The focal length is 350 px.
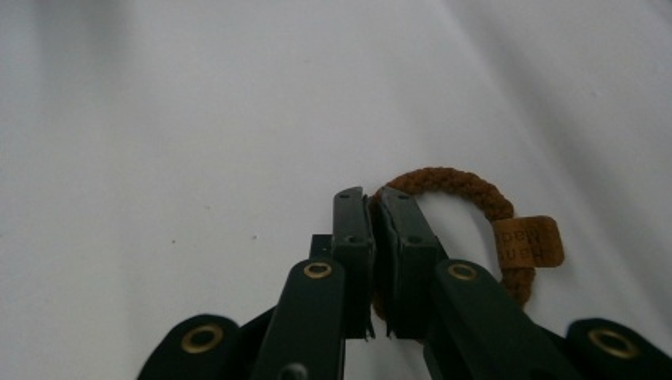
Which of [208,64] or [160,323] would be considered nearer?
[160,323]

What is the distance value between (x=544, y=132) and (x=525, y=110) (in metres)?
0.010

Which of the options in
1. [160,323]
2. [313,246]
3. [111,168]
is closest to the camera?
[313,246]

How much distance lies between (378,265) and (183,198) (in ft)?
0.267

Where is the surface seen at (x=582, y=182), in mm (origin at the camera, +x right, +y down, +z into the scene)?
(79, -3, 109)

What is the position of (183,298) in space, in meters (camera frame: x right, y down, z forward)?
(-0.052, 0.037, 0.117)

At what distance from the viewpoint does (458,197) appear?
0.113 m

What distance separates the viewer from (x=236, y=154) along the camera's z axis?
0.434 ft

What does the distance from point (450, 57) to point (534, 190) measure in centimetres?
5.8

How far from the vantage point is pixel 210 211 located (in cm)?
12.6

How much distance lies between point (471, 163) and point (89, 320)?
0.472 ft

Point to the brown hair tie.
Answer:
[474, 198]

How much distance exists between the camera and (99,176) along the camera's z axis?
139mm

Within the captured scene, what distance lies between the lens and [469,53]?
130mm

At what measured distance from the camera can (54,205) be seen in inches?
5.45

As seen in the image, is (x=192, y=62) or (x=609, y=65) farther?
(x=192, y=62)

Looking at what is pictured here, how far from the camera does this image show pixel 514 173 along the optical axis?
11.3 centimetres

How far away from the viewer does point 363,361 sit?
99 millimetres
